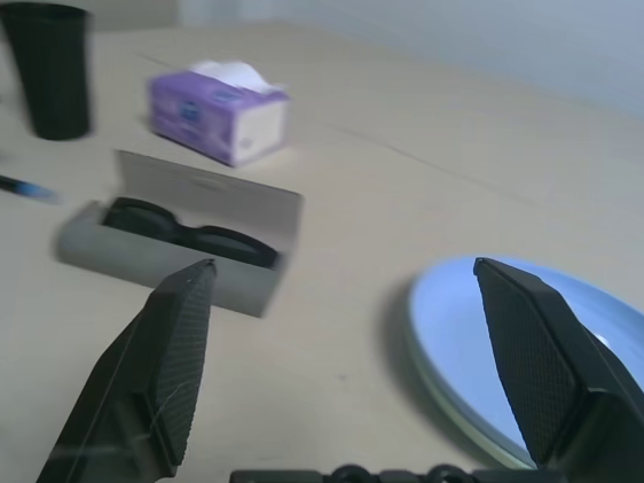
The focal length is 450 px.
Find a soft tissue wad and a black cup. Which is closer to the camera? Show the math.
Soft tissue wad: pixel (217, 109), depth ~ 45.3 cm
Black cup: pixel (44, 32), depth ~ 40.0 cm
Compare the depths: 40.0 < 45.3
Closer to the camera: black cup
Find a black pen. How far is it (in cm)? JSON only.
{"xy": [25, 189], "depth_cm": 37.9}
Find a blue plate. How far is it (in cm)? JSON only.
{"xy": [450, 351], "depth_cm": 29.6}
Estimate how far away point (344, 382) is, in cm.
27.8
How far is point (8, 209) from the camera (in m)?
0.365
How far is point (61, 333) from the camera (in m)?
0.275
